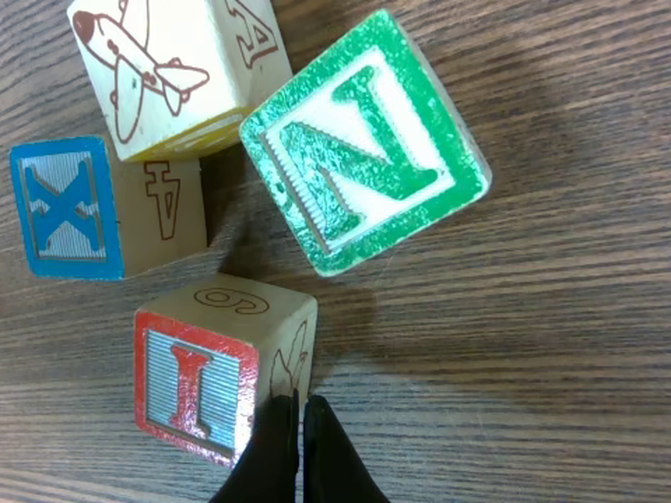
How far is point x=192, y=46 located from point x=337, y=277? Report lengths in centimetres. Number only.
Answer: 5.7
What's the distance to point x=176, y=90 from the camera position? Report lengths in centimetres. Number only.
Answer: 7.6
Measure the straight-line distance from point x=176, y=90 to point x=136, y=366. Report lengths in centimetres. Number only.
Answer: 5.8
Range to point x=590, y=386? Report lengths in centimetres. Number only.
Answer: 9.3
